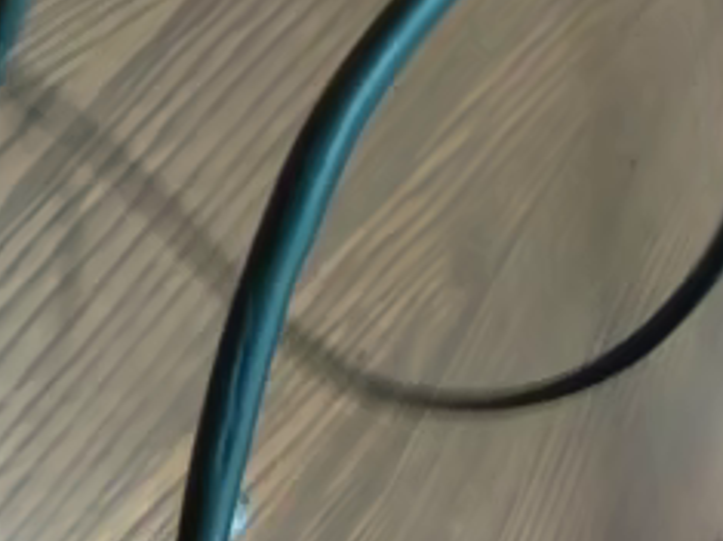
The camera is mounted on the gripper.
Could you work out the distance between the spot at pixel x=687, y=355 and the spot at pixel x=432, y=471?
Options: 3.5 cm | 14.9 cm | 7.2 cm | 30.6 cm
30.6 cm

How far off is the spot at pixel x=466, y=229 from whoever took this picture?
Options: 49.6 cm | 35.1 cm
49.6 cm

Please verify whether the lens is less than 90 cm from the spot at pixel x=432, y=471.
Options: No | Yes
Yes

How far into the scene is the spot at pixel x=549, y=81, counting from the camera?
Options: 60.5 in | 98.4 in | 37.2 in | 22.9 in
22.9 in

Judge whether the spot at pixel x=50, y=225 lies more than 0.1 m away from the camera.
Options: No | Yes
Yes

